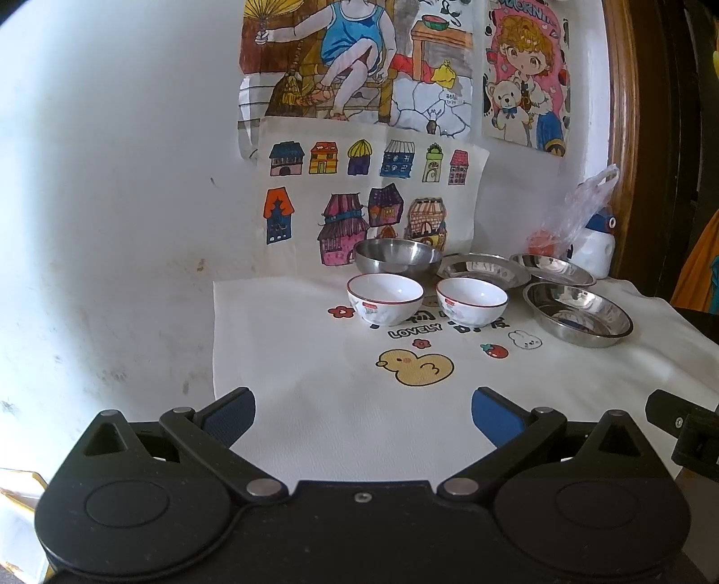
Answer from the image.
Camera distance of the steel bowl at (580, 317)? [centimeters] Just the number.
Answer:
42.3
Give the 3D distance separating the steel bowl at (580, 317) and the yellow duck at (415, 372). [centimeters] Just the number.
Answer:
29.8
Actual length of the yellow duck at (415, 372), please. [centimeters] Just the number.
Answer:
7.2
